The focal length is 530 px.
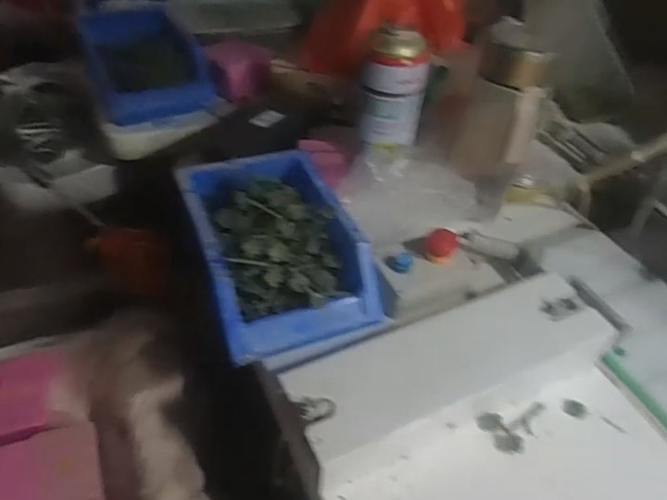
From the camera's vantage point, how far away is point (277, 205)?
0.432m

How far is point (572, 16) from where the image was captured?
0.639 metres

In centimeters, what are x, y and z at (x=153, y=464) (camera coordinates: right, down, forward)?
(-14.2, 16.9, 41.8)

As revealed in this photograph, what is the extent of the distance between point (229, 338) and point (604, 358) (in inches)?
11.91

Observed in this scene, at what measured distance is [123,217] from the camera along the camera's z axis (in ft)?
2.263

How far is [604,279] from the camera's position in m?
0.492

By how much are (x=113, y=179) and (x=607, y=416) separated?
0.600 metres

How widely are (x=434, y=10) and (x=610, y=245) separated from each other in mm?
372

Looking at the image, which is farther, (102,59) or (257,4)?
(257,4)

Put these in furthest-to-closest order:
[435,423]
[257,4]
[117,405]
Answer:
[257,4] > [117,405] > [435,423]

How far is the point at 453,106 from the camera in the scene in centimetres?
59.5

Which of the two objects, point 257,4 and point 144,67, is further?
point 257,4

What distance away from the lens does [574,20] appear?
0.638 metres

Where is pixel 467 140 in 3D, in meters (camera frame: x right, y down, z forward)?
(0.141, -0.116, 0.561)

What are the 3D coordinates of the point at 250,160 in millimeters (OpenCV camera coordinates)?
(-75, -81, 484)

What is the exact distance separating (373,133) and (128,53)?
0.976 ft

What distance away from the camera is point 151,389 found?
1.507ft

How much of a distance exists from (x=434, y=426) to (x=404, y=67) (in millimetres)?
318

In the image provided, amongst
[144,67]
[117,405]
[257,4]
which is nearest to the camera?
[117,405]

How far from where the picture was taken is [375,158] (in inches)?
20.20

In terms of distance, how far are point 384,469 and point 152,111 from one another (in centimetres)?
46.2

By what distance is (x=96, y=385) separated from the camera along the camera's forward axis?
19.26 inches
